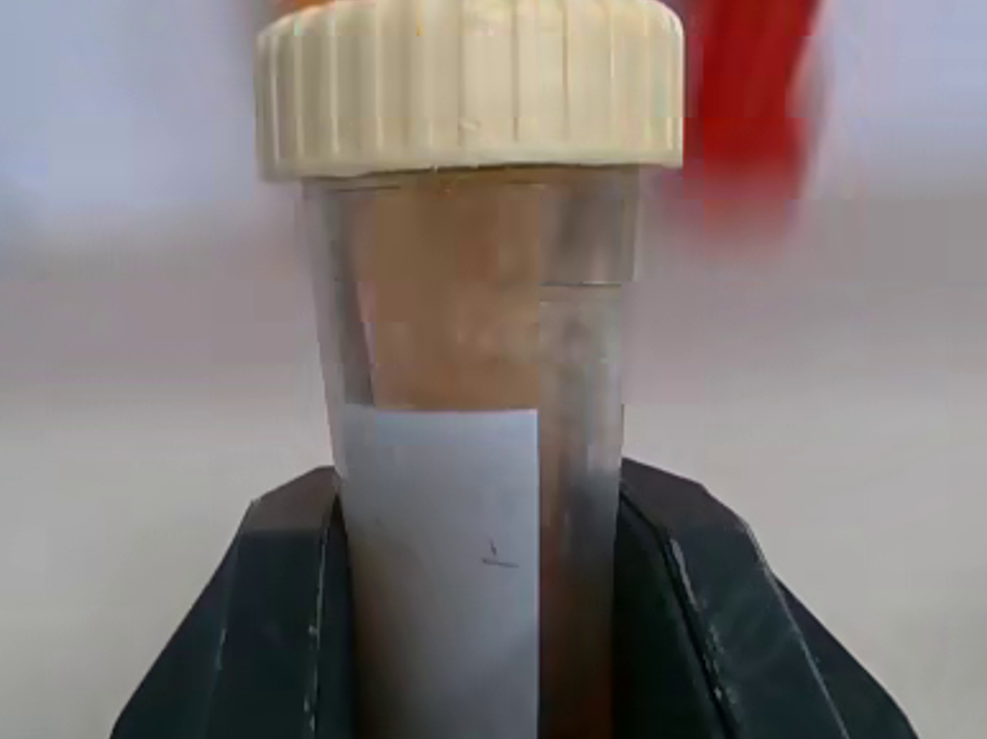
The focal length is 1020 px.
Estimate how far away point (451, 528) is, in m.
0.07
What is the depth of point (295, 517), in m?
0.08
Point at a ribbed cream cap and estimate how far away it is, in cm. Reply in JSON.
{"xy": [520, 72], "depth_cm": 6.6}
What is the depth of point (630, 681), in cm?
7.7
